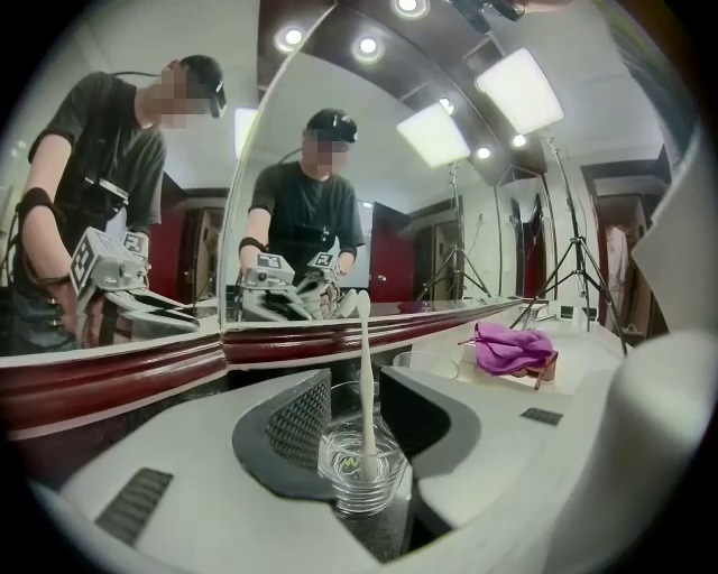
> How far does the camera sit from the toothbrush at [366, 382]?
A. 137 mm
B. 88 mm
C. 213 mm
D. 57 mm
A
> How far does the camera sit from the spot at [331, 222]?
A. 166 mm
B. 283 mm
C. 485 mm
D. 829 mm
D
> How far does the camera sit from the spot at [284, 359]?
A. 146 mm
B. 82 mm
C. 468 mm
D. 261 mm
A
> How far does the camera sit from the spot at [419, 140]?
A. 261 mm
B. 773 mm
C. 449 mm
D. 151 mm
B
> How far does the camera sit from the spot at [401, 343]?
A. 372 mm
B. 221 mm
B
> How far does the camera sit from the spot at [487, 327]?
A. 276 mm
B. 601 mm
A
